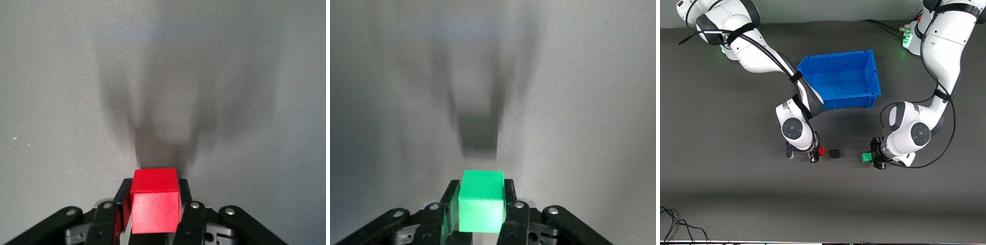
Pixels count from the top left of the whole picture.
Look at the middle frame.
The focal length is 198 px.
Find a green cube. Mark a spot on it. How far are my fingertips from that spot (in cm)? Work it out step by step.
Where the fingertips would meet: pixel (481, 199), depth ≈ 16.4 cm
Green cube: pixel (481, 201), depth ≈ 13.7 cm
Ahead = object depth − fingertip depth = 13.7 − 16.4 = -2.7 cm
Right of the fingertips ≈ 0.1 cm
Down from the fingertips ≈ -0.9 cm
Straight-line distance = √(ahead² + right² + down²) = √((-2.7)² + 0.1² + (-0.9)²) = 2.8 cm
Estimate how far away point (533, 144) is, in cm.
20.1
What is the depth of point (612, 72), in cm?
16.9
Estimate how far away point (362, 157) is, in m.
0.21
